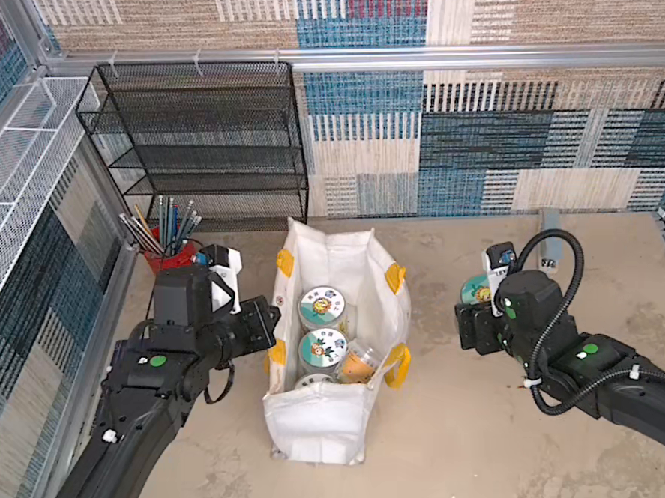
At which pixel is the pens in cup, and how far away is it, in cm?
(174, 231), 106.6 cm
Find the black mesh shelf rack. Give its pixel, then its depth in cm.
(163, 129), 109.0 cm
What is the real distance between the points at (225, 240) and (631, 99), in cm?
84.9
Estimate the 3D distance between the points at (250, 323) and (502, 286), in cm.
31.5
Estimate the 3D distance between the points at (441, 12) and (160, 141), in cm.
58.1
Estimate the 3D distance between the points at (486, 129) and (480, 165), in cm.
8.8
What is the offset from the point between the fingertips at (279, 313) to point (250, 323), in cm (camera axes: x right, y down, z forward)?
-1.9, 0.6, -10.1
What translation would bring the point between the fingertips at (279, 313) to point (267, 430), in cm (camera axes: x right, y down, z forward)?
-1.5, 16.5, -1.3
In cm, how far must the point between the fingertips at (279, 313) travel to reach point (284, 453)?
23.4
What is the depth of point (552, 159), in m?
1.169
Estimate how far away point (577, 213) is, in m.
1.267
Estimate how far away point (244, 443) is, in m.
0.924
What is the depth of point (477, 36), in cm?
95.5
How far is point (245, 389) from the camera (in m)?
0.728
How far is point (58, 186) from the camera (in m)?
0.828
